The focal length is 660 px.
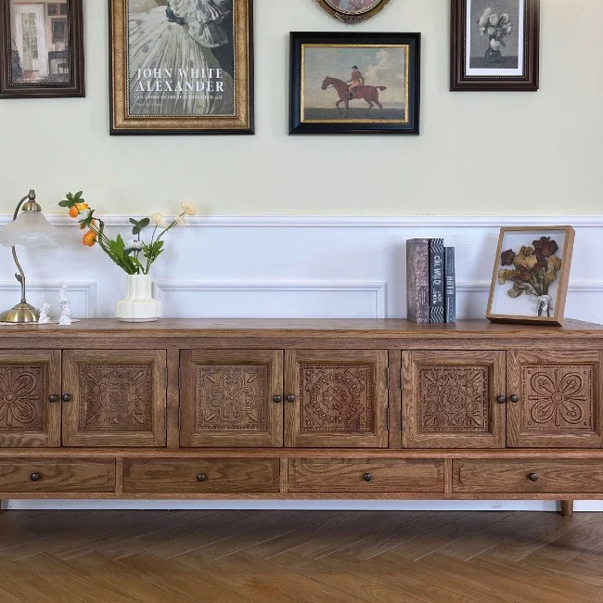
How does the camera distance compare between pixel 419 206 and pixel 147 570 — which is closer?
pixel 147 570

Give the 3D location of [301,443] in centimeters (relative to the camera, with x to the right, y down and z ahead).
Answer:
(0, 51, 233)

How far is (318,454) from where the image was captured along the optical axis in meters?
2.30

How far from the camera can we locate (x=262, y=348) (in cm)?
232

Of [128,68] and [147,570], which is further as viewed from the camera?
[128,68]

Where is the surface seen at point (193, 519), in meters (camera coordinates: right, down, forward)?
(-0.45, 0.91, 2.70)

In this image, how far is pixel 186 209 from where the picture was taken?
2698mm

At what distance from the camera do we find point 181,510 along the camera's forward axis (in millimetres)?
2810

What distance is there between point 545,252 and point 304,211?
100cm

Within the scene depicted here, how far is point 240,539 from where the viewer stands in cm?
249

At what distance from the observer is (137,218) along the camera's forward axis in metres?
2.86

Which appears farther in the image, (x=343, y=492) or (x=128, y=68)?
(x=128, y=68)

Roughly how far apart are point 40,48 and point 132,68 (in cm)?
40

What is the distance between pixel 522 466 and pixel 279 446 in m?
0.86

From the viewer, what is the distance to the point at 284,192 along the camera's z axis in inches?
113

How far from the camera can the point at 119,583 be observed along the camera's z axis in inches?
82.3

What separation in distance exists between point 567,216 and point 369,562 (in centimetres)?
167

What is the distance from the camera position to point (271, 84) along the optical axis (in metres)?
2.86

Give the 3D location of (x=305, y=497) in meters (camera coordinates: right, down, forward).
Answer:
(0.01, 0.69, 2.31)

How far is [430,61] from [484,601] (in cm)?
213

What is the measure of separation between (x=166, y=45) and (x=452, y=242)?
1.50 m
